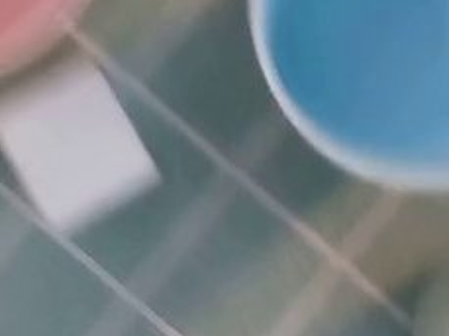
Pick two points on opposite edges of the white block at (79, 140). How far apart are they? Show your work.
True size ≈ 3.2 cm
Endpoints: (18, 174), (125, 115)
Size in pixels = √((125 - 18)² + (174 - 115)²) = 122 px
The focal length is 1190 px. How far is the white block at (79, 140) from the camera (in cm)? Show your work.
Depth = focal length × true size / size in pixels = 1190 × 3.2 / 122 = 31.2 cm
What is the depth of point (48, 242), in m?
0.352
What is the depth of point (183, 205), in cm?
35.2
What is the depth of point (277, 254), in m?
0.352
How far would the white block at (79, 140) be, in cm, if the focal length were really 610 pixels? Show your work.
Depth = focal length × true size / size in pixels = 610 × 3.2 / 122 = 16.0 cm
